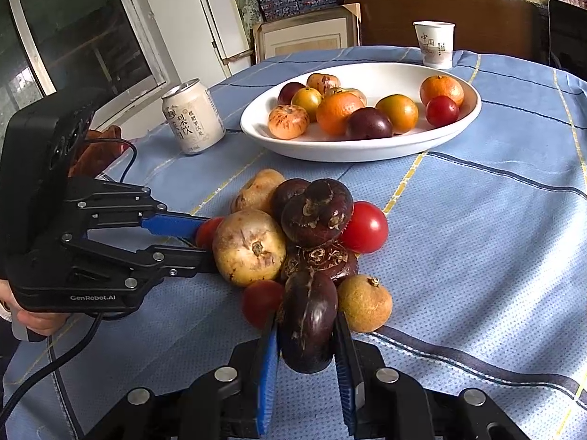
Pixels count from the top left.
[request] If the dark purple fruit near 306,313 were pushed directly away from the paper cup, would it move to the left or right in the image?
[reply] Left.
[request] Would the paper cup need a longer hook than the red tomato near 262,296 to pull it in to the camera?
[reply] Yes.
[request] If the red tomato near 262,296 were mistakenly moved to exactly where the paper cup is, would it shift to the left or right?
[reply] Right.
